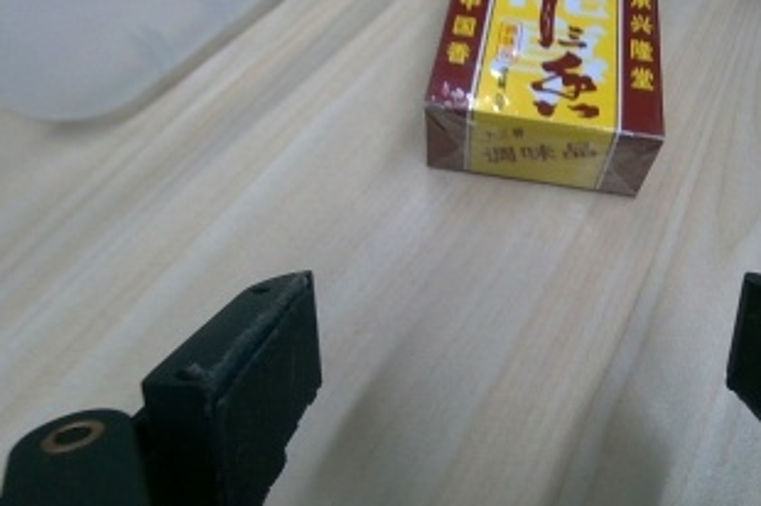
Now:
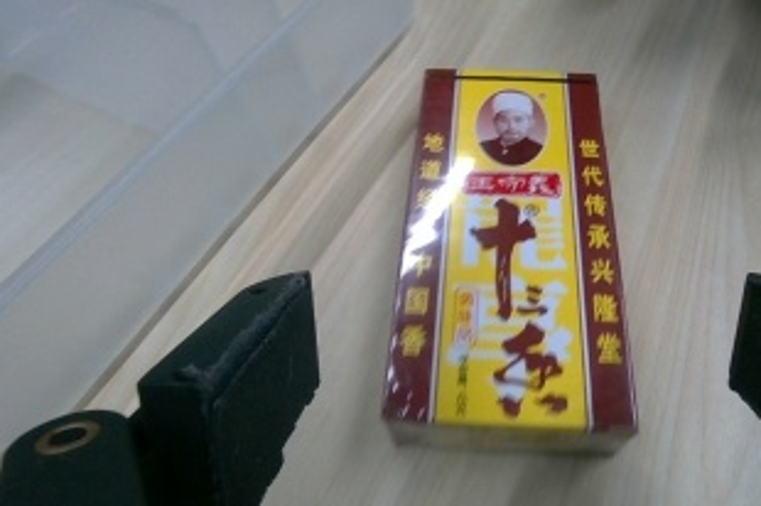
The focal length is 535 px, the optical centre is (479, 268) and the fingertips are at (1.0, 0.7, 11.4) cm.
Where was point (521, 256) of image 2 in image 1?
[566, 5]
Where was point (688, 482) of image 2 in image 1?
[703, 227]
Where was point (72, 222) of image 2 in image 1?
out of view
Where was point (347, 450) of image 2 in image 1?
[384, 165]
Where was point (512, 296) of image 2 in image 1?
[555, 32]
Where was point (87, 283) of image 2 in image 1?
out of view
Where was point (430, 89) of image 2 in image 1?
out of view
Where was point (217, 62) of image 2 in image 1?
out of view
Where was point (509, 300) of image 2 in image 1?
[551, 35]
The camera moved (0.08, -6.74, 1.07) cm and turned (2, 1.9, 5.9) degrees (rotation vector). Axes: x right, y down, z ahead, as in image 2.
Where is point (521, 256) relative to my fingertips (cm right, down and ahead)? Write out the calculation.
Same point in image 1: (566, 5)
Lens distortion: small
Corrected for the turn = (566, 5) rotated by (-2, -1.9, -5.9) degrees = (521, 22)
Disparity in y = 22 - 256 = -234 px
Pixels from centre = 22 - 268 = -246 px
Depth = (focal length · move down - pixels from centre · move ahead) / disparity = (535 · (-6.74) - (-246) · 1.07) / (-234) = (-3605.9 - (-263.22)) / (-234) = -3342.68 / (-234) = 14.3 cm
Right of the camera = (x - centre x) · depth / focal length = (521 - 479) · 14.3 / 535 = 1.1 cm
Down from the camera = (y - centre y) · depth / focal length = (256 - 268) · 14.3 / 535 = -0.3 cm
From the fingertips = (right, down, depth) - fingertips = (1.1, -0.3, 14.3) - (1.0, 0.7, 11.4) = (0.1, -1.0, 2.9) cm
Would the fingertips close on that exact spot? no
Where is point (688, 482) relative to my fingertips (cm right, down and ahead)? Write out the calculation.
Same point in image 1: (703, 227)
Lens distortion: small
Corrected for the turn = (703, 227) rotated by (-2, -1.9, -5.9) degrees = (678, 225)
Disparity in y = 225 - 482 = -257 px
Pixels from centre = 225 - 268 = -43 px
Depth = (focal length · move down - pixels from centre · move ahead) / disparity = (535 · (-6.74) - (-43) · 1.07) / (-257) = (-3605.9 - (-46.01)) / (-257) = -3559.89 / (-257) = 13.9 cm
Right of the camera = (x - centre x) · depth / focal length = (688 - 479) · 13.9 / 535 = 5.4 cm
Down from the camera = (y - centre y) · depth / focal length = (482 - 268) · 13.9 / 535 = 5.6 cm
From the fingertips = (right, down, depth) - fingertips = (5.4, 5.6, 13.9) - (1.0, 0.7, 11.4) = (4.4, 4.9, 2.5) cm
Would the fingertips close on that exact spot? no
